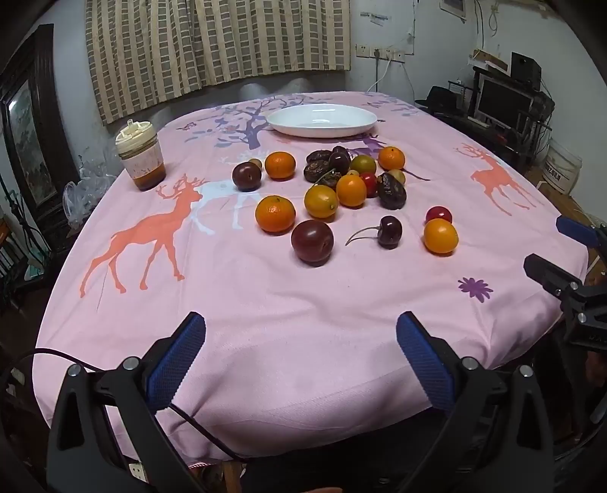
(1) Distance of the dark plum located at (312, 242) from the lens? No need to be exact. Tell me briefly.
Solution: About 8 in.
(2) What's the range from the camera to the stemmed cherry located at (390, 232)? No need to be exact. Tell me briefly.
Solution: It's roughly 8 in from the lens.
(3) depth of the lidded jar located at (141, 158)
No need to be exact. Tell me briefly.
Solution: Estimated at 12 in.
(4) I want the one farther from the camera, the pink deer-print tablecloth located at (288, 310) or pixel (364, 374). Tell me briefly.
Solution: Farther: the pink deer-print tablecloth located at (288, 310)
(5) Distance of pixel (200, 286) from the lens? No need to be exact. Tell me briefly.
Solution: That's 8 in.
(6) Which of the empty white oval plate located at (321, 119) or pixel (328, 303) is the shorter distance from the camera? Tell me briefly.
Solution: That's pixel (328, 303).
